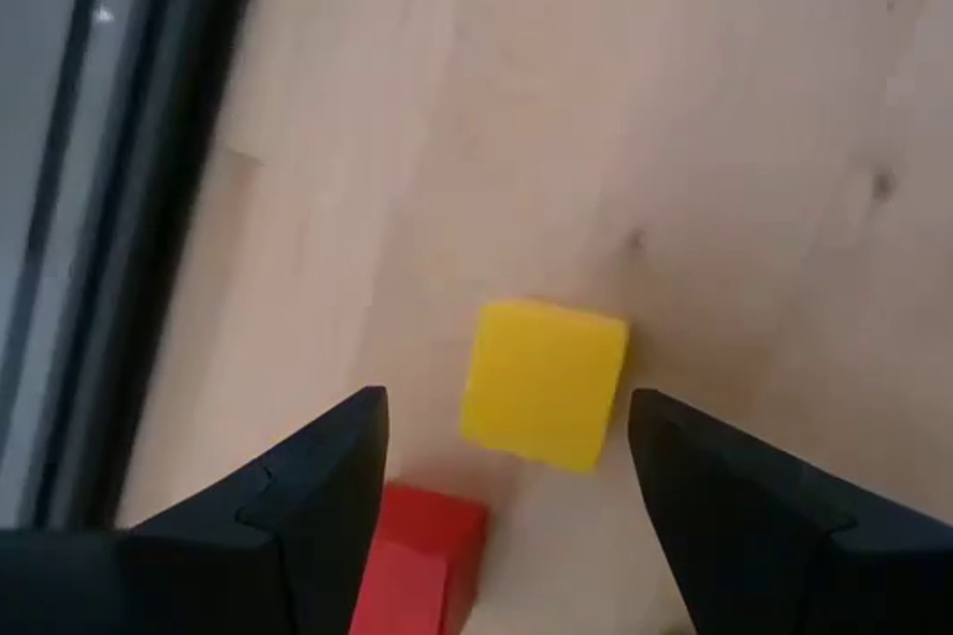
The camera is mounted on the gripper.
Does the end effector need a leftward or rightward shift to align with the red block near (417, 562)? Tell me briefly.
My answer: left.
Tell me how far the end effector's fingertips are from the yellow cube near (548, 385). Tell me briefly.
Estimated at 0.4 inches.
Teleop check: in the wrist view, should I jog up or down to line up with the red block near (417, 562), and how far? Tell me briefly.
Move 1.5 inches down.
